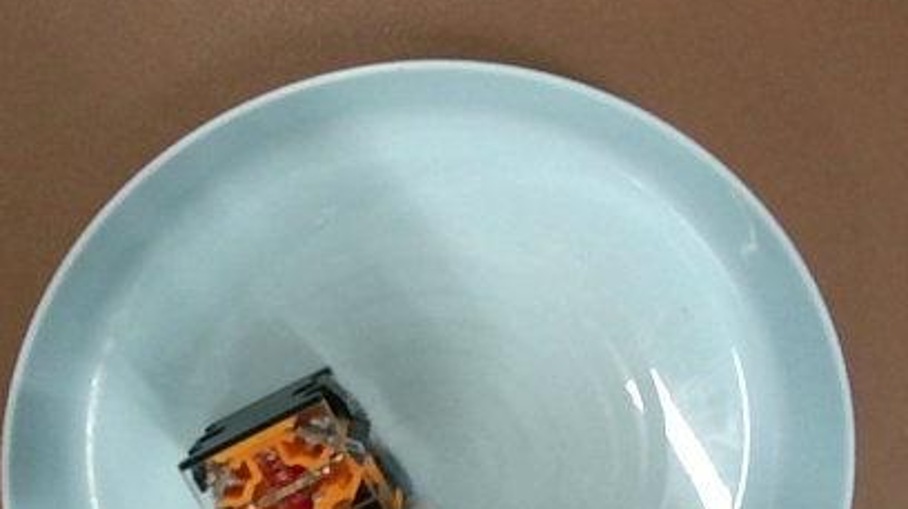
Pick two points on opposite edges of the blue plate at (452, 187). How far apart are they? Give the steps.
Physical size ≈ 18.4 cm
Edges: (3, 458), (853, 458)
Size in the image = 853 − 3 = 850 px
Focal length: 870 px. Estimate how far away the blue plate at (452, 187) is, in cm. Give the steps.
Distance from the camera = focal length × physical size / size in the image = 870 × 18.4 / 850 = 18.8 cm
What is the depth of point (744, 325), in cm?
19.7
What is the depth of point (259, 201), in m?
0.19
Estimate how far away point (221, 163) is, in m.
0.18
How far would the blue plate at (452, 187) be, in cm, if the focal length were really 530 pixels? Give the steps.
Distance from the camera = focal length × physical size / size in the image = 530 × 18.4 / 850 = 11.5 cm
